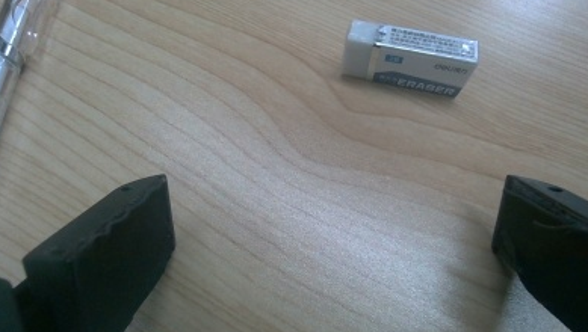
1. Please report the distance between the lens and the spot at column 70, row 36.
5.4 inches
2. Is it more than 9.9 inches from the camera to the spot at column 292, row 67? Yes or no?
no
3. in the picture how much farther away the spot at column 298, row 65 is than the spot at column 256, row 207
1.0 inches
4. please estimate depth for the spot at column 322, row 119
4.6 inches
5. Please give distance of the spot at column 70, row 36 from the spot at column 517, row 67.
7.1 inches
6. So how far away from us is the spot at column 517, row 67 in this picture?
4.9 inches
